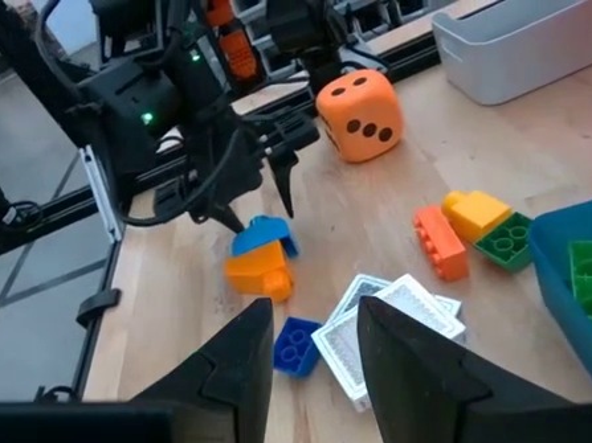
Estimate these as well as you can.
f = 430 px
Suppose the yellow brick at pixel (477, 212) stays put and the blue brick at pixel (294, 349) gets nudged away from it. Seen from the camera, does the blue brick at pixel (294, 349) slide right or left?
Answer: left
Imagine a barrier running down the right edge of the frame. Which would be nearer to it sideways, the orange die at pixel (359, 111) or the yellow brick at pixel (477, 212)?
Answer: the yellow brick
Ranking the objects by how close they appear to the image's bottom edge, closest first, does the orange die at pixel (359, 111) rank above the yellow brick at pixel (477, 212)?
Answer: no
